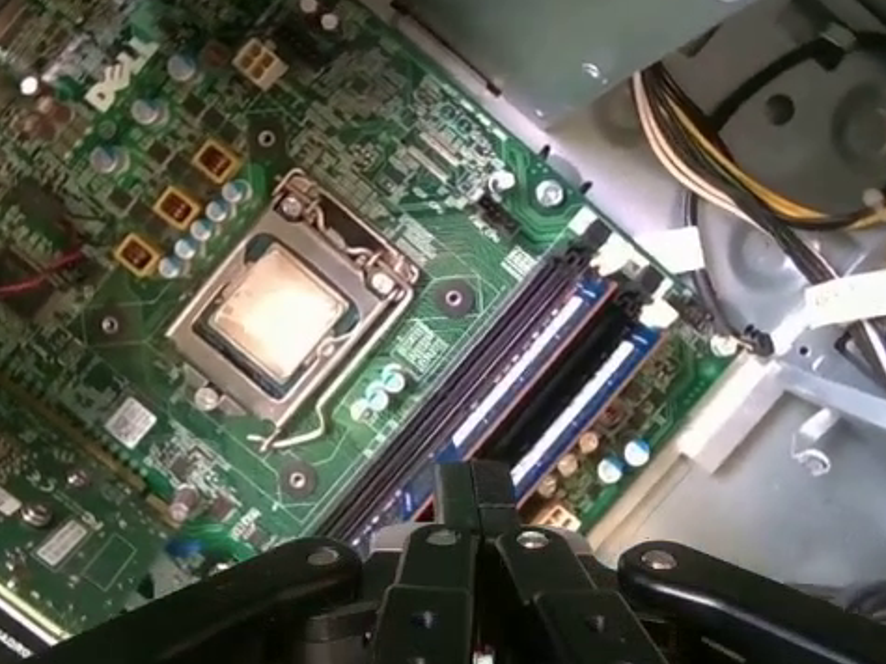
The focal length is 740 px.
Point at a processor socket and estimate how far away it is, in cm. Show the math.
Pixel: (312, 288)
Edges: (225, 396), (362, 221)
Span in pixels = √((362 − 225)² + (396 − 221)²) = 222 px
Physical span ≈ 6.8 cm
Depth = focal length × physical span ÷ span in pixels = 740 × 6.8 ÷ 222 = 22.7 cm
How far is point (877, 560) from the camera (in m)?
0.25
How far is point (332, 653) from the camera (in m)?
0.10
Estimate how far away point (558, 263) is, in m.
0.22
